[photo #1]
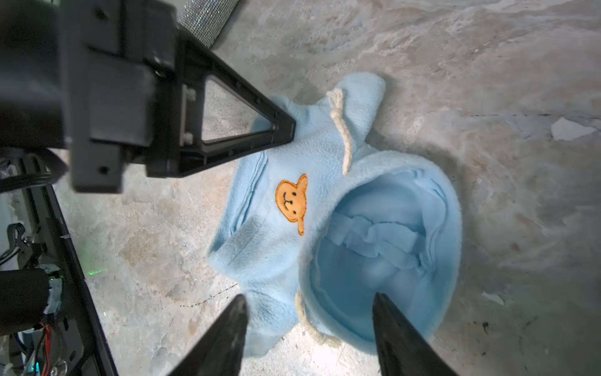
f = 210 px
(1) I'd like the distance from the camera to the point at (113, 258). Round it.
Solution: Approx. 25 centimeters
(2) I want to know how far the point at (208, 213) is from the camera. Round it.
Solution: Approx. 22 centimeters
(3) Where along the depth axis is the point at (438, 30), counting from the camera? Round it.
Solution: Approx. 18 centimeters
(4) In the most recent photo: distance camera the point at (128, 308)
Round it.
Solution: Approx. 22 centimeters
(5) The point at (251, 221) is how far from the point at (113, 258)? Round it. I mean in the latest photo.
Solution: Approx. 21 centimeters
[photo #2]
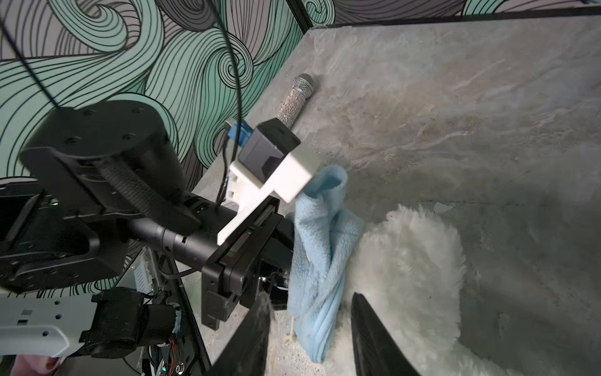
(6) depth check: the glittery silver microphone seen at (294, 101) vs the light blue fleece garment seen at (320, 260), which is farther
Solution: The glittery silver microphone
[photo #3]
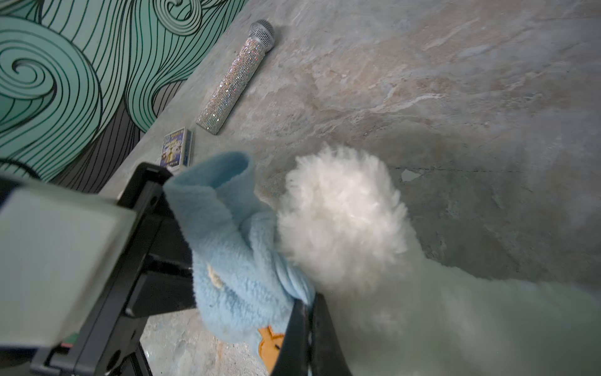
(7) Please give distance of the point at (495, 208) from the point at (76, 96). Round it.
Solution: Approx. 74 centimeters
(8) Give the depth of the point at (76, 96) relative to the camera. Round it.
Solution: Approx. 44 centimeters
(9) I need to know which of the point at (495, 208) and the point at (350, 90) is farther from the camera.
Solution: The point at (350, 90)
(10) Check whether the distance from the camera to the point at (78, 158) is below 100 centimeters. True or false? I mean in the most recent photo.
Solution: True
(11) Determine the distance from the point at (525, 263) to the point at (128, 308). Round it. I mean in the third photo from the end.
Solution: Approx. 35 centimeters
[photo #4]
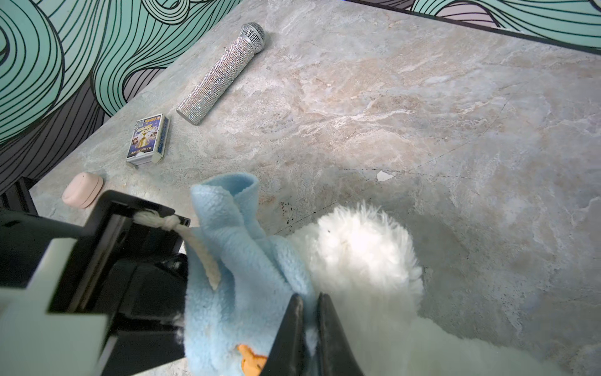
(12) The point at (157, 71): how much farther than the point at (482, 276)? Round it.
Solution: Approx. 31 centimeters
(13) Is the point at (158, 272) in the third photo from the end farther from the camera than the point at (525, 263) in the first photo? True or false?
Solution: True
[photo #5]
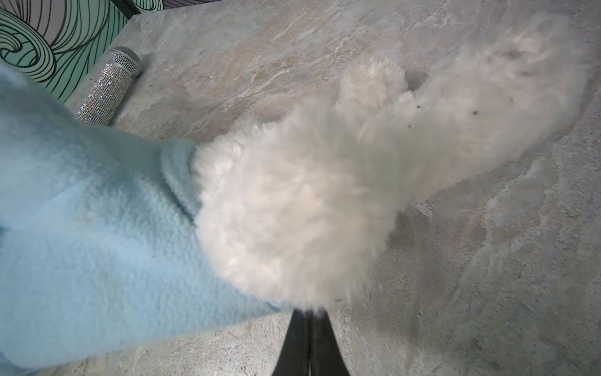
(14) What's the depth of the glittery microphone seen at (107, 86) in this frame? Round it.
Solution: Approx. 37 centimeters
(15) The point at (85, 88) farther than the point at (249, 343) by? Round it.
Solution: Approx. 28 centimeters
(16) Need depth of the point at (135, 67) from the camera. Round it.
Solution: Approx. 41 centimeters
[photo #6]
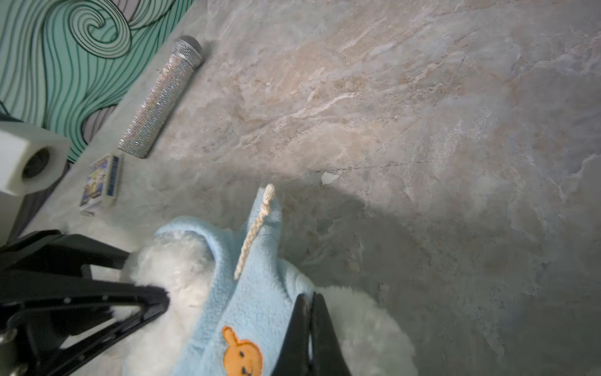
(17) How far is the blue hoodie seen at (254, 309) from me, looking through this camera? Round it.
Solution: Approx. 11 centimeters
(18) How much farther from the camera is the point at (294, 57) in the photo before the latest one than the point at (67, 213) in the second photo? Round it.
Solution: 17 centimeters
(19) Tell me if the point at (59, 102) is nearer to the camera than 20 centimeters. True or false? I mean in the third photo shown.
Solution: False
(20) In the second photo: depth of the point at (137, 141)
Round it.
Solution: Approx. 13 centimeters
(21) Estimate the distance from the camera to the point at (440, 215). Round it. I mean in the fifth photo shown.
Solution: Approx. 19 centimeters
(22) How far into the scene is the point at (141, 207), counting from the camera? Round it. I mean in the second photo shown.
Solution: Approx. 13 centimeters
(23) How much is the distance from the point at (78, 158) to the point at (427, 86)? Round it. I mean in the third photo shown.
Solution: Approx. 72 centimeters
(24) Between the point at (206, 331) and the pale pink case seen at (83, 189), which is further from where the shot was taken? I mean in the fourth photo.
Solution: The pale pink case seen at (83, 189)
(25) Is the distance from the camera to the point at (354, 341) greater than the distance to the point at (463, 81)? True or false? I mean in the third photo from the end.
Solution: False
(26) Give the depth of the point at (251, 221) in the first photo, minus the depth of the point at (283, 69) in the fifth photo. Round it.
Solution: -15 centimeters
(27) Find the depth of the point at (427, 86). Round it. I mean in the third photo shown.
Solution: Approx. 28 centimeters
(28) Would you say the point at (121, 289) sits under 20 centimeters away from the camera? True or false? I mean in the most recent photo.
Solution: True
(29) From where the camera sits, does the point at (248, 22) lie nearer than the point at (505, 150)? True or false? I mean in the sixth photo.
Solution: False
